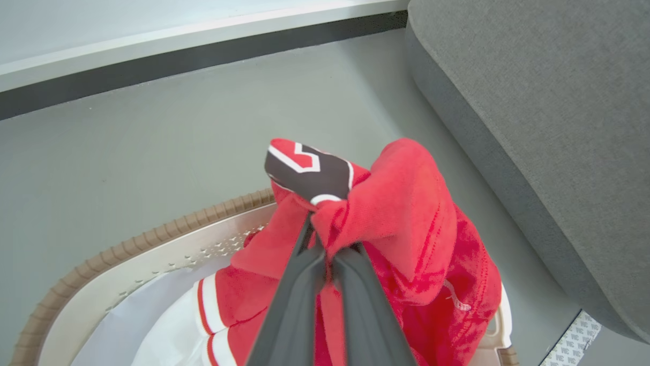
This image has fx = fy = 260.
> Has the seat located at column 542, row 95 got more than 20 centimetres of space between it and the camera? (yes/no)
Yes.
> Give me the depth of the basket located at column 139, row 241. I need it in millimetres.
Around 164 millimetres.
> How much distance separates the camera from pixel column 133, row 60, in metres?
Around 0.349 metres.
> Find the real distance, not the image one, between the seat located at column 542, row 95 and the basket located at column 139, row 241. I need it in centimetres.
Around 39.3 centimetres.
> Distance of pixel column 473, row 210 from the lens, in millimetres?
Around 416 millimetres.
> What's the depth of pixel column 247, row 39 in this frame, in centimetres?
Around 41.3 centimetres.
